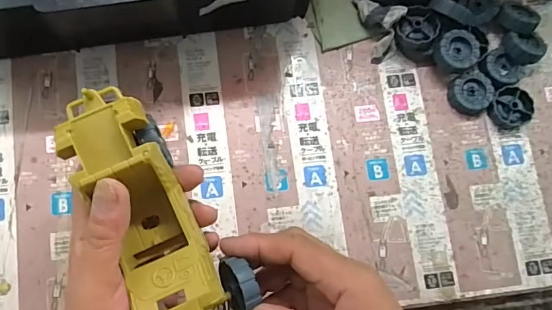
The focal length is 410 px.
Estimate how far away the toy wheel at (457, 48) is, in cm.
39.1
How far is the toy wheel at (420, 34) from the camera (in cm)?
39.5
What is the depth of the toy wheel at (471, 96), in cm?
39.2
